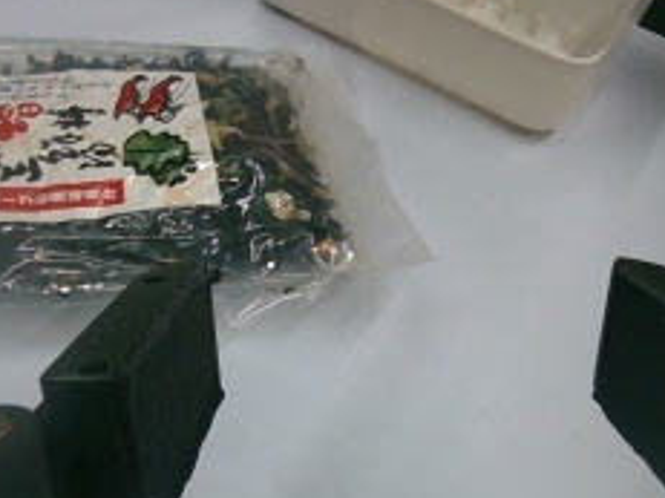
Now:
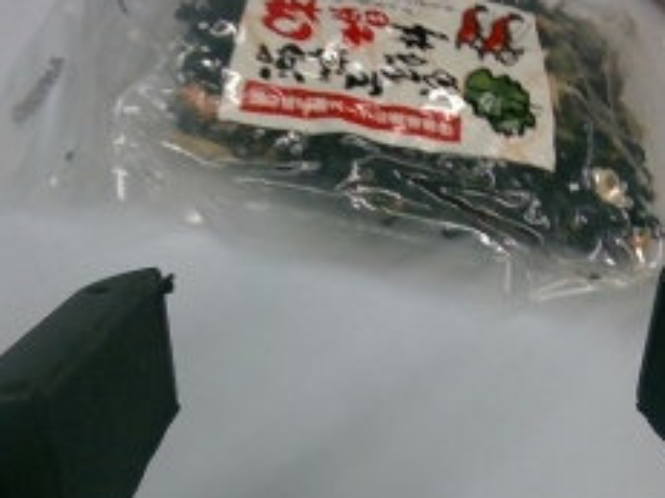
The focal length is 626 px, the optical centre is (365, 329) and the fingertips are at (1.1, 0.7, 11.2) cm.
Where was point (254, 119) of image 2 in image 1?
out of view
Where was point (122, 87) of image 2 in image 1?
out of view
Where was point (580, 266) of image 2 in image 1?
[271, 283]
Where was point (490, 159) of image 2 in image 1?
[156, 210]
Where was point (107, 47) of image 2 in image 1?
out of view
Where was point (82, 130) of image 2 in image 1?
out of view
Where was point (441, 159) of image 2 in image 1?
[109, 222]
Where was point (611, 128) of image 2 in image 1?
[276, 154]
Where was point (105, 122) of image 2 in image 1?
out of view
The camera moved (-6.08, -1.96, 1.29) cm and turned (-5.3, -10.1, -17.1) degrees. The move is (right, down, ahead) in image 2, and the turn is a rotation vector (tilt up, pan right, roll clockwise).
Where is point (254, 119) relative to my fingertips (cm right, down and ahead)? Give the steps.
Same point in image 1: out of view, so can't triangulate
Depth by eye ≈ 21.5 cm
Right of the camera = (x - centre x) × depth / focal length = (254 - 365) × 21.5 / 626 = -3.8 cm
Down from the camera = (y - centre y) × depth / focal length = (119 - 329) × 21.5 / 626 = -7.2 cm
Offset = (right, down, depth) - fingertips = (-3.8, -7.2, 21.5) - (1.1, 0.7, 11.2) = (-4.9, -7.9, 10.3) cm
Would the fingertips close on that exact spot? no
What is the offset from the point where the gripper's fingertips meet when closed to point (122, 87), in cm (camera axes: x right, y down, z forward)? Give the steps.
Same point in image 1: out of view, so can't triangulate
Depth by eye ≈ 21.3 cm
Right of the camera = (x - centre x) × depth / focal length = (122 - 365) × 21.3 / 626 = -8.3 cm
Down from the camera = (y - centre y) × depth / focal length = (87 - 329) × 21.3 / 626 = -8.2 cm
Offset = (right, down, depth) - fingertips = (-8.3, -8.2, 21.3) - (1.1, 0.7, 11.2) = (-9.4, -8.9, 10.1) cm
Would the fingertips close on that exact spot? no
